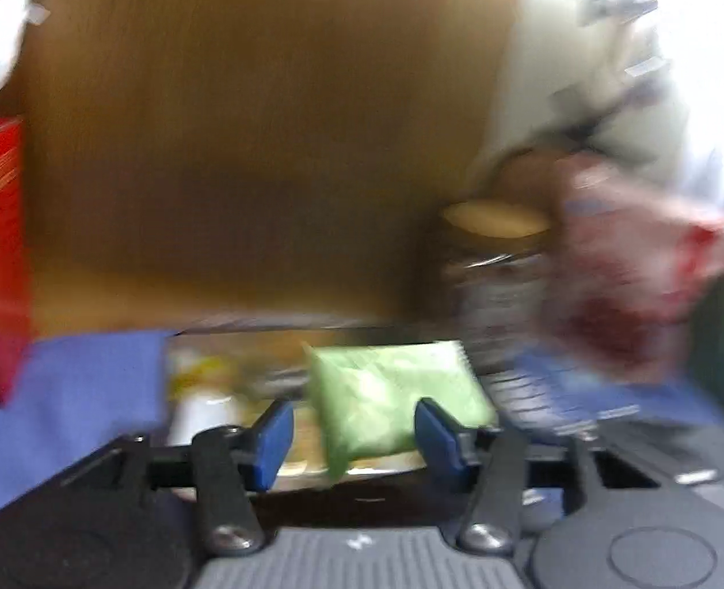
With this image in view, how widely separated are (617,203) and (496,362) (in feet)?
0.694

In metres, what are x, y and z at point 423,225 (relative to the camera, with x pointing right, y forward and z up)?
(0.060, 0.408, 0.067)

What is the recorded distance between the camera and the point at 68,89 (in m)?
0.237

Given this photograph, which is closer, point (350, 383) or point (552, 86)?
point (350, 383)

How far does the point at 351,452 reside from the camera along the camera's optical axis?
5.38 inches

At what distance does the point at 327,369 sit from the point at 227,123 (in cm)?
23.2

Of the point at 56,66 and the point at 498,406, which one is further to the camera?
the point at 498,406

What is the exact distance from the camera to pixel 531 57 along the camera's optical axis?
350mm

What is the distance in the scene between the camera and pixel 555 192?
426 mm

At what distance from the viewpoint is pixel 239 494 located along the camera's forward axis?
0.228 ft

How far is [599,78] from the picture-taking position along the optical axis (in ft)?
1.242

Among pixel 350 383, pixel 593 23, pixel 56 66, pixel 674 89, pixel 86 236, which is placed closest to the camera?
pixel 350 383

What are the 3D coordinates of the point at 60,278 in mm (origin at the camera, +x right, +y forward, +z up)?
(-263, 307, 16)

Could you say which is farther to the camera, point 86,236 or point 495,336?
point 495,336

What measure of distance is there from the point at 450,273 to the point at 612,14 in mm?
348

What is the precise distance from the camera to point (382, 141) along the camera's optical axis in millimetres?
344

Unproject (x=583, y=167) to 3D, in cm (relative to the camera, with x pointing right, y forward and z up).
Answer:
(23.9, 40.5, 13.8)

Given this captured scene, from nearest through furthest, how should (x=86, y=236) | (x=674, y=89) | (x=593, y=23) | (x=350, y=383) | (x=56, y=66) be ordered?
(x=350, y=383)
(x=56, y=66)
(x=86, y=236)
(x=593, y=23)
(x=674, y=89)

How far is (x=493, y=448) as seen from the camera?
3.48 inches

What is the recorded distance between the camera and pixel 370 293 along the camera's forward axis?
43.5 cm

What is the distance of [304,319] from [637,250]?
355 millimetres

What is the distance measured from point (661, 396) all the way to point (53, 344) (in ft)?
2.091

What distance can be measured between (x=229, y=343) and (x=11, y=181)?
20.2cm
